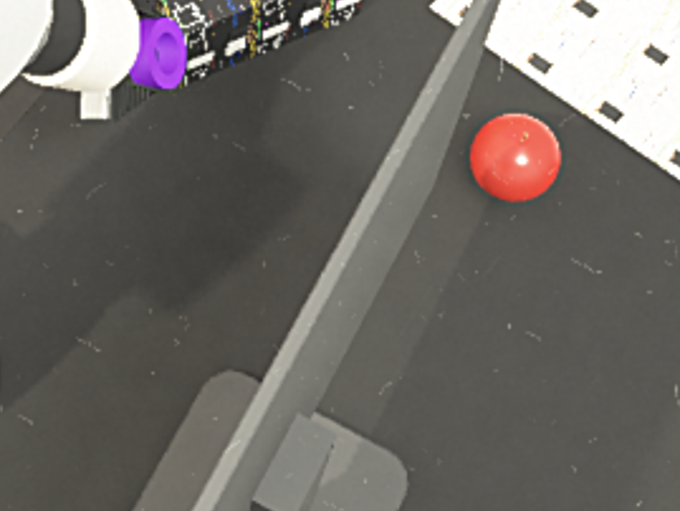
Query: From where this photo was taken, how far away is the surface at 34,206, in centimeters? No need to be exact. Answer in a sentence.
Result: It's about 115 centimetres away.
Query: Which of the monitor at 355,504 and the surface at 6,6 is at the greater distance from the camera? Tell me briefly.
Result: The monitor at 355,504.
Query: Which one is deeper in the image, the box at 269,1 or the surface at 13,49? Answer in a sentence.
Result: The box at 269,1 is more distant.
Query: From this vantage point, how far off is the surface at 29,69, in centimeters? No need to be exact. Tell me briefly.
Result: Roughly 91 centimetres from the viewpoint.
